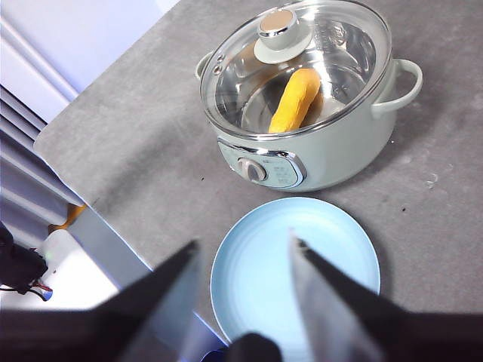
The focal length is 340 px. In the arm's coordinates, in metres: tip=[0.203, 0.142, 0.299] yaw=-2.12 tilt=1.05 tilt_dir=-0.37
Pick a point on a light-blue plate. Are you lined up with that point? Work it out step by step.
Light-blue plate: pixel (260, 264)
Where the gripper would land, going straight down: below the image
Gap right in the image ≈ -0.068 m
Gap up in the image ≈ 0.118 m
Image right, in the arm's axes = (cos(yaw), sin(yaw)) = (cos(-2.12), sin(-2.12)) = (-0.522, -0.853)
Image up, in the arm's axes = (-sin(yaw), cos(yaw)) = (0.853, -0.522)
Move = gap right × image right + gap up × image up = -0.068 × (-0.522, -0.853) + 0.118 × (0.853, -0.522) = (0.136, -0.004) m
Target = tip + move = (0.203, 0.142) + (0.136, -0.004) = (0.339, 0.138) m
Length of the move = √(0.136² + (-0.004)²) = 0.136 m
Lined up (within 0.02 m)? 0.136 ≥ 0.02, so no
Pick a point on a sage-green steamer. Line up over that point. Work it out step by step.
Sage-green steamer: pixel (332, 151)
Where the gripper would land, going straight down: below the image
Gap right in the image ≈ 0.044 m
Gap up in the image ≈ 0.198 m
Image right, in the arm's axes = (cos(yaw), sin(yaw)) = (cos(-2.12), sin(-2.12)) = (-0.522, -0.853)
Image up, in the arm's axes = (-sin(yaw), cos(yaw)) = (0.853, -0.522)
Move = gap right × image right + gap up × image up = 0.044 × (-0.522, -0.853) + 0.198 × (0.853, -0.522) = (0.146, -0.141) m
Target = tip + move = (0.203, 0.142) + (0.146, -0.141) = (0.349, 0.001) m
Length of the move = √(0.146² + (-0.141)²) = 0.203 m
Lined up before moving (within 0.02 m)? 0.203 ≥ 0.02, so no
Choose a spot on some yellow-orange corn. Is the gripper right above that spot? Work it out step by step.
Yellow-orange corn: pixel (296, 100)
Where the gripper would land, going straight down: below the image
Gap right in the image ≈ 0.011 m
Gap up in the image ≈ 0.301 m
Image right, in the arm's axes = (cos(yaw), sin(yaw)) = (cos(-2.12), sin(-2.12)) = (-0.522, -0.853)
Image up, in the arm's axes = (-sin(yaw), cos(yaw)) = (0.853, -0.522)
Move = gap right × image right + gap up × image up = 0.011 × (-0.522, -0.853) + 0.301 × (0.853, -0.522) = (0.251, -0.167) m
Target = tip + move = (0.203, 0.142) + (0.251, -0.167) = (0.454, -0.025) m
Length of the move = √(0.251² + (-0.167)²) = 0.301 m
Lined up (within 0.02 m)? 0.301 ≥ 0.02, so no
